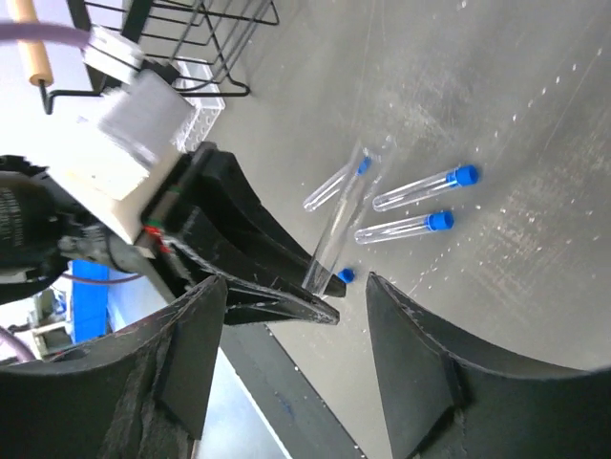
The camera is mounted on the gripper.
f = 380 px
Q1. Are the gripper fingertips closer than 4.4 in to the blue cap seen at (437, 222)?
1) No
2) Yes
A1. 1) No

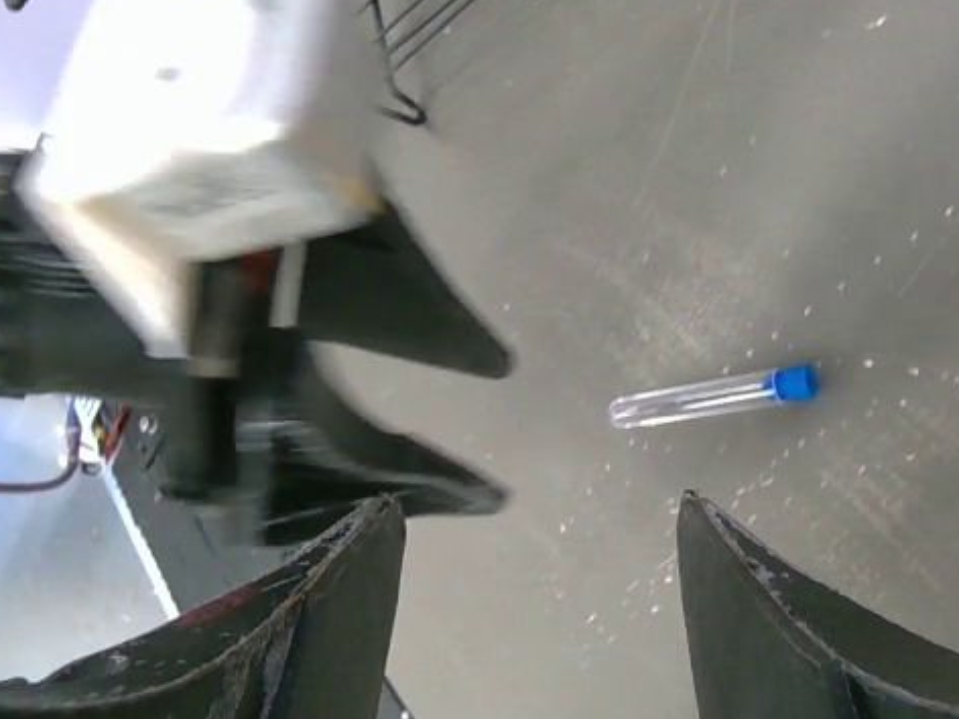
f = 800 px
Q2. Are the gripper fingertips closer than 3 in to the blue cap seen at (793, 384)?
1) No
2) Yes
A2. 1) No

